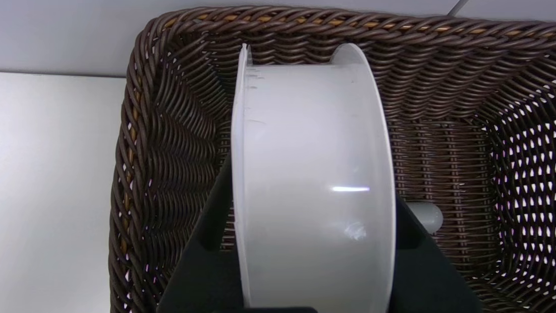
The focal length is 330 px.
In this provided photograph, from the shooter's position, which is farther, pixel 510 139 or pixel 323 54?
pixel 510 139

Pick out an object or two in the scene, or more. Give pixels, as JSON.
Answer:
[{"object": "small grey cylinder", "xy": [427, 215]}, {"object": "white round reel", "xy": [311, 181]}]

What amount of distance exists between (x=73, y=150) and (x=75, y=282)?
112 millimetres

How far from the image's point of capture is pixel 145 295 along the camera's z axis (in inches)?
6.56

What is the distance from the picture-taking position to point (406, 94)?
254mm

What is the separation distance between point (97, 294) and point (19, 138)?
0.512 feet

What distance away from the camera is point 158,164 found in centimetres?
19.6

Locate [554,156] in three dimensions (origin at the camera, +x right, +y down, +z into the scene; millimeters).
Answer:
(193, 0, 232)

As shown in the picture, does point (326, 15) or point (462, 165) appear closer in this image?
point (326, 15)

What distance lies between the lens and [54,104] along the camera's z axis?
290 millimetres

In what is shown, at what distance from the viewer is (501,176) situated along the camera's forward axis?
271 millimetres

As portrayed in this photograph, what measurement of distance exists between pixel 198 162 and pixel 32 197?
0.156m

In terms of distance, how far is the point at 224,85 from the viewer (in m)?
0.251

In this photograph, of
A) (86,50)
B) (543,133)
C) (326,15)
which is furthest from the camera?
(86,50)

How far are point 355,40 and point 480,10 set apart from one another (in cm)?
7.3

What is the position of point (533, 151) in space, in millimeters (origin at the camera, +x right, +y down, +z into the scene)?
(190, -4, 247)

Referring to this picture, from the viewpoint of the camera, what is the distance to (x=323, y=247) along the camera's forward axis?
0.239ft

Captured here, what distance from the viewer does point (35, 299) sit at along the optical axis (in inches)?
10.02
